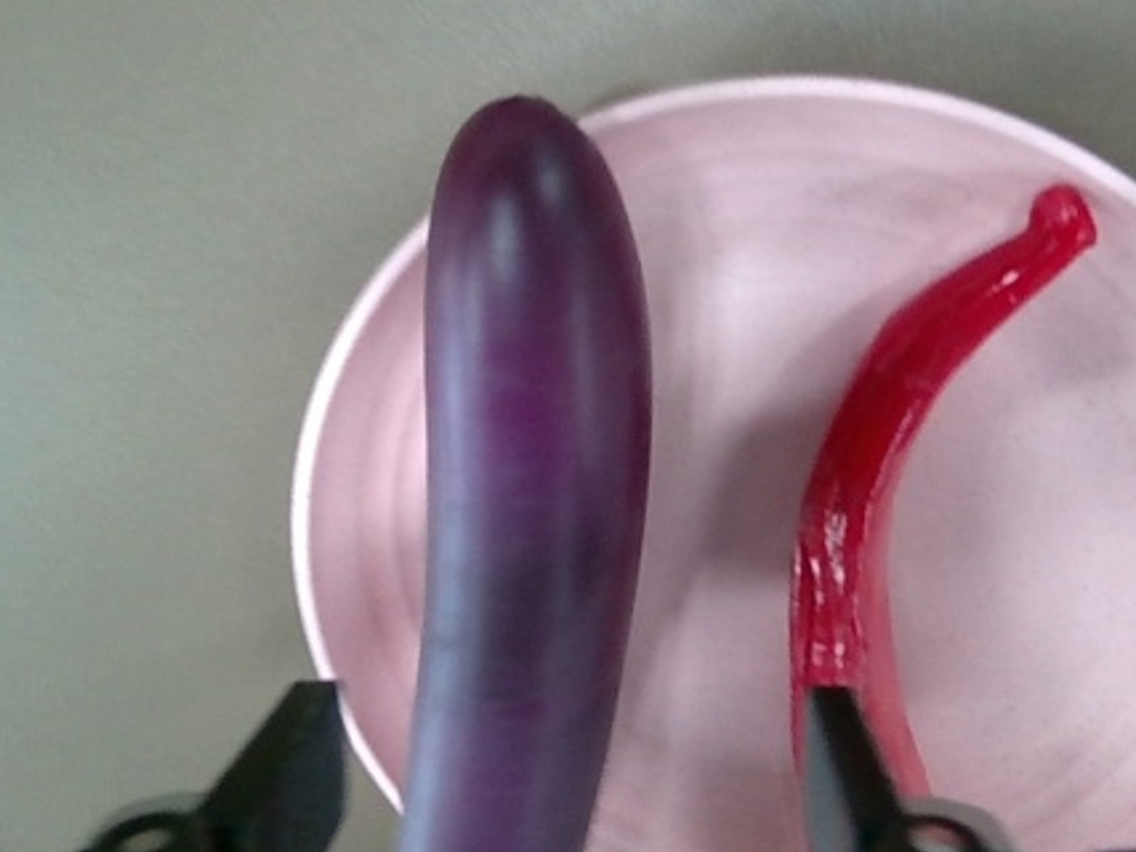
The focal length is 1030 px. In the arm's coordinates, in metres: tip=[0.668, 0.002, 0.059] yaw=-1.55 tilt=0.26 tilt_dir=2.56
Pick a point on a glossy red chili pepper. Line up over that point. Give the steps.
Glossy red chili pepper: at (839, 597)
Spot straight below the gripper: (581, 702)
Error right in the image ≈ 0.043 m
Error up in the image ≈ -0.002 m
Image right, in the arm's axes = (cos(yaw), sin(yaw)) = (cos(-1.55), sin(-1.55)) = (0.021, -1.000)
Image up, in the arm's axes = (-sin(yaw), cos(yaw)) = (1.000, 0.021)
Move = error right × image right + error up × image up = 0.043 × (0.021, -1.000) + (-0.002) × (1.000, 0.021) = (-0.001, -0.043) m
Goal = tip + move = (0.668, 0.002) + (-0.001, -0.043) = (0.667, -0.041) m
Length of the move = √((-0.001)² + (-0.043)²) = 0.043 m
Already lined up (within 0.02 m)? 0.043 ≥ 0.02, so no
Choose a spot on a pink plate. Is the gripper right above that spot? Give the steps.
Pink plate: at (1118, 539)
Spot straight below the gripper: (581, 702)
Error right in the image ≈ 0.097 m
Error up in the image ≈ 0.008 m
Image right, in the arm's axes = (cos(yaw), sin(yaw)) = (cos(-1.55), sin(-1.55)) = (0.021, -1.000)
Image up, in the arm's axes = (-sin(yaw), cos(yaw)) = (1.000, 0.021)
Move = error right × image right + error up × image up = 0.097 × (0.021, -1.000) + 0.008 × (1.000, 0.021) = (0.010, -0.097) m
Goal = tip + move = (0.668, 0.002) + (0.010, -0.097) = (0.678, -0.095) m
Length of the move = √(0.010² + (-0.097)²) = 0.098 m
Lined up (within 0.02 m)? 0.098 ≥ 0.02, so no
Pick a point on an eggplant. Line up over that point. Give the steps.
Eggplant: at (538, 390)
Spot straight below the gripper: (581, 702)
Error right in the image ≈ -0.005 m
Error up in the image ≈ 0.054 m
Image right, in the arm's axes = (cos(yaw), sin(yaw)) = (cos(-1.55), sin(-1.55)) = (0.021, -1.000)
Image up, in the arm's axes = (-sin(yaw), cos(yaw)) = (1.000, 0.021)
Move = error right × image right + error up × image up = -0.005 × (0.021, -1.000) + 0.054 × (1.000, 0.021) = (0.054, 0.006) m
Goal = tip + move = (0.668, 0.002) + (0.054, 0.006) = (0.722, 0.008) m
Length of the move = √(0.054² + 0.006²) = 0.054 m
Already lined up (within 0.02 m)? 0.054 ≥ 0.02, so no
